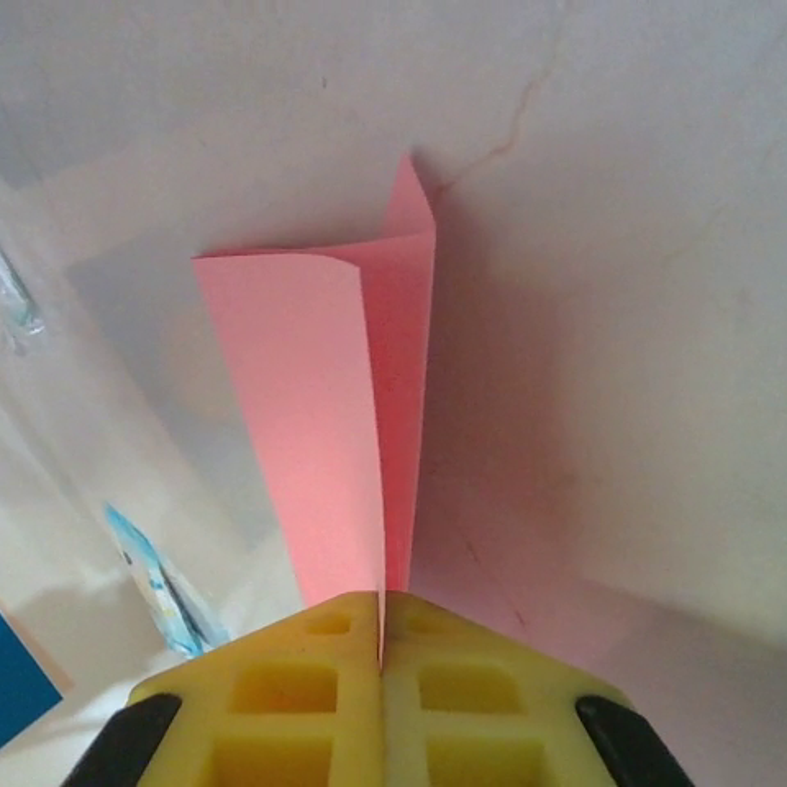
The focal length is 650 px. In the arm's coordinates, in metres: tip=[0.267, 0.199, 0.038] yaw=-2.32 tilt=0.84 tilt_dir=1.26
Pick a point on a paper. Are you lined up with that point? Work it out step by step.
Paper: pixel (320, 327)
Where the gripper would land, going straight down: (499, 512)
Error right in the image ≈ -0.040 m
Error up in the image ≈ 0.018 m
Image right, in the arm's axes = (cos(yaw), sin(yaw)) = (cos(-2.32), sin(-2.32)) = (-0.681, -0.732)
Image up, in the arm's axes = (-sin(yaw), cos(yaw)) = (0.732, -0.681)
Move = error right · image right + error up · image up = -0.040 · (-0.681, -0.732) + 0.018 · (0.732, -0.681) = (0.040, 0.017) m
New position = tip + move = (0.267, 0.199) + (0.040, 0.017) = (0.307, 0.216) m
Distance to move = √(0.040² + 0.017²) = 0.043 m
Lined up (within 0.02 m)? 0.043 ≥ 0.02, so no
